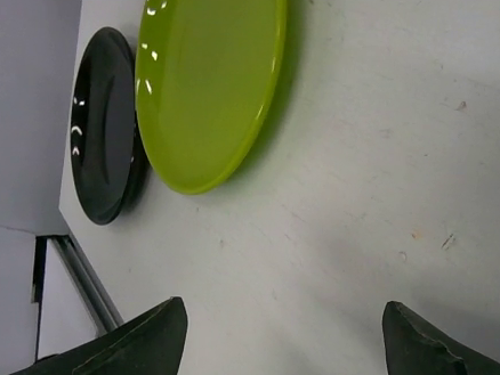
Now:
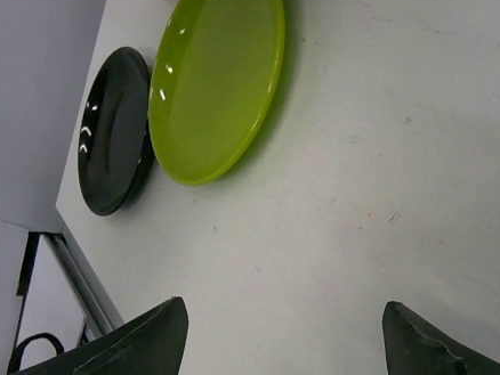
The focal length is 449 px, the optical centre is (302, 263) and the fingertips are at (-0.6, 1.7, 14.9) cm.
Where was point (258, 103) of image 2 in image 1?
[261, 87]
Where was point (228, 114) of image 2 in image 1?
[226, 104]
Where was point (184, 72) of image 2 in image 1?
[171, 56]
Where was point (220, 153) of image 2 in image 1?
[220, 154]
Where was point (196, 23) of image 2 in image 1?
out of view
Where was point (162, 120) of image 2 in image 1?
[151, 116]
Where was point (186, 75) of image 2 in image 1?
[174, 59]
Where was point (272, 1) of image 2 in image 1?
out of view
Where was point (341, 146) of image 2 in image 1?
[371, 142]
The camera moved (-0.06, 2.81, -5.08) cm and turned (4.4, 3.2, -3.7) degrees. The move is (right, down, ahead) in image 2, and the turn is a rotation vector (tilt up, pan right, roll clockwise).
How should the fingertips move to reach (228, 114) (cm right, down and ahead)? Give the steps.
Same point in image 1: (226, 104)
Lens distortion: small
Without the rotation = (226, 104) rotated by (-4.4, -3.2, 3.7) degrees = (211, 135)
Parallax in y = 135 - 114 = 21 px
Pixels from centre = 135 - 263 = -128 px
Depth = (focal length × move down - pixels from centre × move ahead) / parallax = (449 × 2.81 - (-128) × (-5.08)) / 21 = (1261.69 - 650.24) / 21 = 611.45 / 21 = 29.1 cm
Right of the camera = (x - centre x) × depth / focal length = (228 - 302) × 29.1 / 449 = -4.8 cm
Down from the camera = (y - centre y) × depth / focal length = (114 - 263) × 29.1 / 449 = -9.7 cm
From the fingertips = (right, down, depth) - fingertips = (-4.8, -9.7, 29.1) - (-0.6, 1.7, 14.9) = (-4.2, -11.4, 14.2) cm
Would closing now pinch that exact spot? no
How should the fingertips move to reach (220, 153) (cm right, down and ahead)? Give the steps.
Same point in image 1: (220, 154)
Lens distortion: small
Without the rotation = (220, 154) rotated by (-4.4, -3.2, 3.7) degrees = (201, 183)
Parallax in y = 183 - 153 = 30 px
Pixels from centre = 183 - 263 = -80 px
Depth = (focal length × move down - pixels from centre × move ahead) / parallax = (449 × 2.81 - (-80) × (-5.08)) / 30 = (1261.69 - 406.4) / 30 = 855.29 / 30 = 28.5 cm
Right of the camera = (x - centre x) × depth / focal length = (220 - 302) × 28.5 / 449 = -5.2 cm
Down from the camera = (y - centre y) × depth / focal length = (153 - 263) × 28.5 / 449 = -7.0 cm
From the fingertips = (right, down, depth) - fingertips = (-5.2, -7.0, 28.5) - (-0.6, 1.7, 14.9) = (-4.6, -8.7, 13.6) cm
Would closing now pinch that exact spot? no
